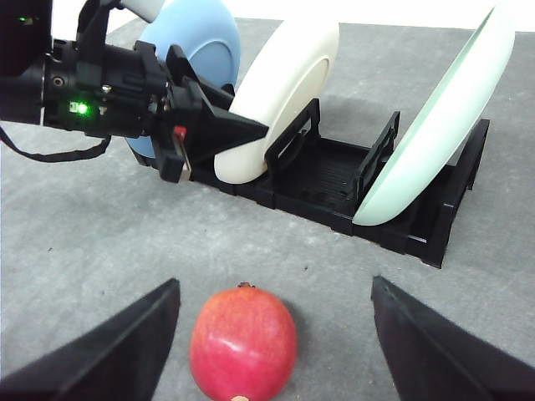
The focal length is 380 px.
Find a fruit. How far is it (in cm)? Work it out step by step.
Position in the image: (242, 347)
Endpoints: (191, 341), (297, 341)
Apparent size = 297 − 191 = 106 px
Actual size ≈ 7.4 cm
Depth = focal length × actual size ÷ apparent size = 380 × 7.4 ÷ 106 = 26.5 cm
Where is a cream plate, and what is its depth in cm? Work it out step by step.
Position in the image: (284, 83)
Endpoints: (217, 177), (326, 20)
Apparent size = √((326 − 217)² + (177 − 20)²) = 191 px
Actual size ≈ 16.8 cm
Depth = focal length × actual size ÷ apparent size = 380 × 16.8 ÷ 191 = 33.4 cm
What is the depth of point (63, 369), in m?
0.074
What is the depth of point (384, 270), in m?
0.340
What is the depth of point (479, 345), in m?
0.083
